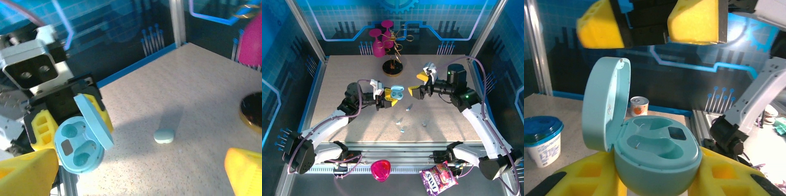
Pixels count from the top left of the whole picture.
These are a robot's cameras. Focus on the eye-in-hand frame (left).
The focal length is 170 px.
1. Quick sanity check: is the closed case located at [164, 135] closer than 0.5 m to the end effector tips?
yep
